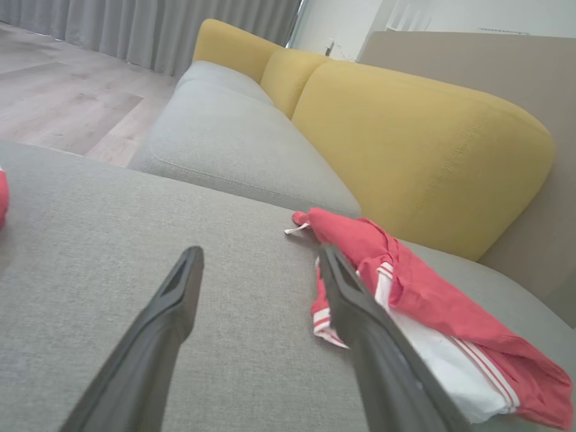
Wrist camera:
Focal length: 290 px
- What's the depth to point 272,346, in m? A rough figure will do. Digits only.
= 0.23
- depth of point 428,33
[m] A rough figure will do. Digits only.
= 1.30
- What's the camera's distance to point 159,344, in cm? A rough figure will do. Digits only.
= 7
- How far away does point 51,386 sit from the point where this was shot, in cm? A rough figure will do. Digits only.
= 15
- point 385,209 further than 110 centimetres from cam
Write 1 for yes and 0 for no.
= 0
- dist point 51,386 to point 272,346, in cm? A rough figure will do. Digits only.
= 15
